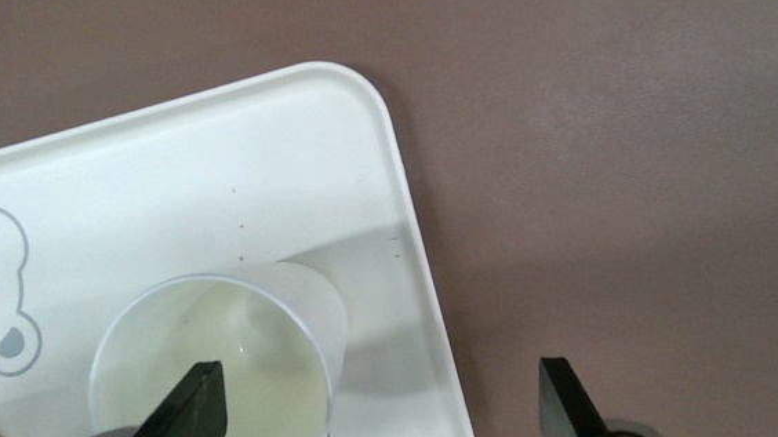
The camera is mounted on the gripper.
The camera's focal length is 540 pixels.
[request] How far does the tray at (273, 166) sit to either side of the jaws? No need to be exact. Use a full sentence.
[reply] The left/right displacement of the tray relative to the tool tip is 5 cm left.
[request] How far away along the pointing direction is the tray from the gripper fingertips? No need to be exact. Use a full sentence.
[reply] The tray lies ahead of the gripper tips, along the gripper axis, by 9 cm.
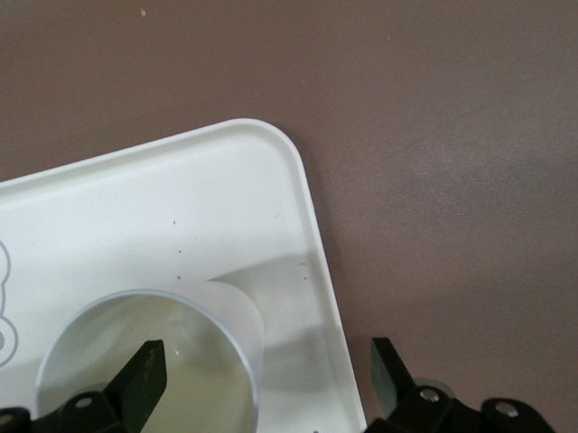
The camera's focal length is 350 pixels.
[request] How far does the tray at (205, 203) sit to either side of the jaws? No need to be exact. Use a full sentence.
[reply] The left/right displacement of the tray relative to the tool tip is 4 cm left.
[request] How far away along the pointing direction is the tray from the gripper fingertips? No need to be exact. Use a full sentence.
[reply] The tray lies ahead of the gripper tips, along the gripper axis, by 4 cm.
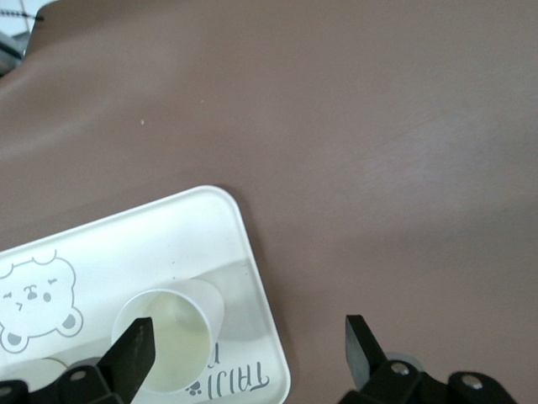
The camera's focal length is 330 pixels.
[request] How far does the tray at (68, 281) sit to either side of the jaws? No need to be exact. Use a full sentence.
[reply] The left/right displacement of the tray relative to the tool tip is 19 cm left.
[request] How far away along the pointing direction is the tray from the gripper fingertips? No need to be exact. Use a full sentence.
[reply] The tray lies ahead of the gripper tips, along the gripper axis, by 16 cm.
